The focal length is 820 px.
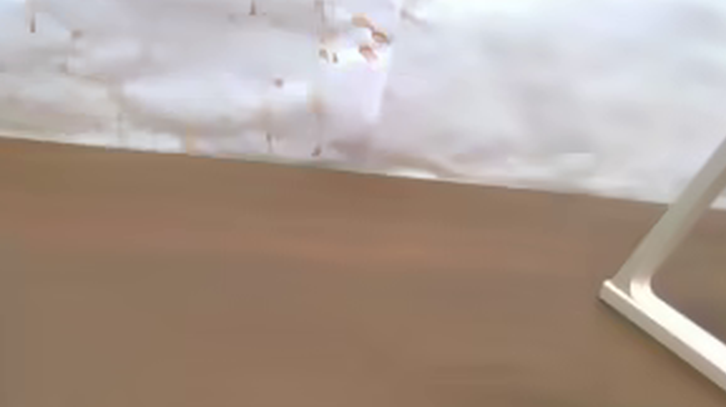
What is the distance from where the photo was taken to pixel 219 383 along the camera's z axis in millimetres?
380

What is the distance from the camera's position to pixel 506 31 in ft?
2.174

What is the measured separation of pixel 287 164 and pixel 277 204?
0.247ft

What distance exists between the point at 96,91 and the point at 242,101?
4.12 inches

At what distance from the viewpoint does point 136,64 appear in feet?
1.896

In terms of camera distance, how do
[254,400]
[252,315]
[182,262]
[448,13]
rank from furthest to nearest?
[448,13]
[182,262]
[252,315]
[254,400]

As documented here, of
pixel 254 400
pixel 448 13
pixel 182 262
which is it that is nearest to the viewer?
pixel 254 400

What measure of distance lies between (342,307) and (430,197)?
20.2 centimetres

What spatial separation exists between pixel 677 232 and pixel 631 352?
0.290ft

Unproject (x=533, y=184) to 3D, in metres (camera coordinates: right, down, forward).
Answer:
(0.150, -0.015, 0.732)

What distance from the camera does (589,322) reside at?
1.734ft

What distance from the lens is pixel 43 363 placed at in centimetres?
36.1

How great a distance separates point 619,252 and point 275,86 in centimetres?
29.6

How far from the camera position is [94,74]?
57.1cm

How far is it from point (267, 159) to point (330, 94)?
69mm

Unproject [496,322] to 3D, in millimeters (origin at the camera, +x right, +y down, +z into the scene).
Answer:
(81, 74, 498)

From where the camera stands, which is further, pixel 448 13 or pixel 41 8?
pixel 448 13

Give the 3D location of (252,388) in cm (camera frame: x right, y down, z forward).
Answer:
(-5.3, 8.9, 38.2)

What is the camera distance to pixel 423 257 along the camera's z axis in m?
0.555

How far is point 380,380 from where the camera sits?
41.6 cm

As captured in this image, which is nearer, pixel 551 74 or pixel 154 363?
pixel 154 363

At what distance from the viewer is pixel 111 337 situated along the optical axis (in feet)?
1.277
